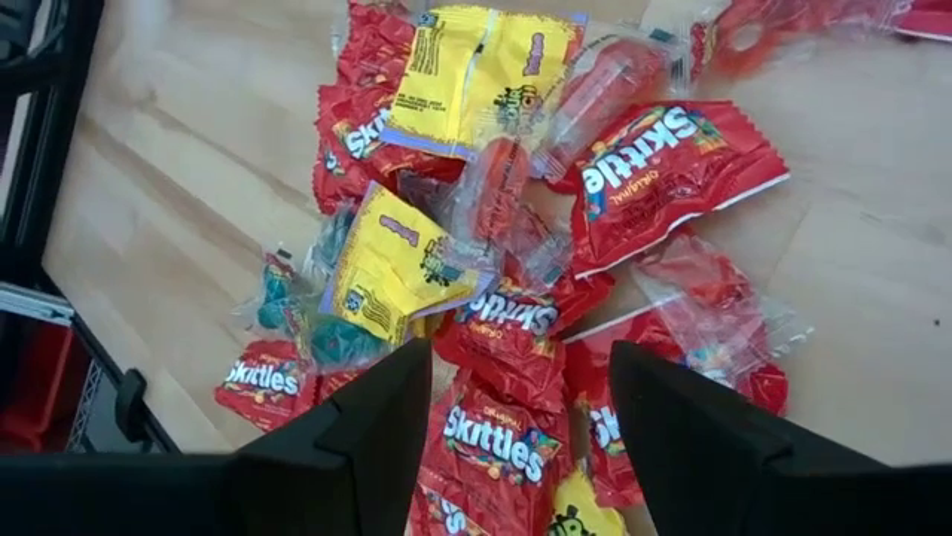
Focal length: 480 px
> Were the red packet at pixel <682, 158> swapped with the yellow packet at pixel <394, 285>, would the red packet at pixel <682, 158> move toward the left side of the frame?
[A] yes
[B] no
[A] yes
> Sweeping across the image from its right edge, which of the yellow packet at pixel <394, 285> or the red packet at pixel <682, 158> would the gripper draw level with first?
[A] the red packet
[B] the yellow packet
[A] the red packet
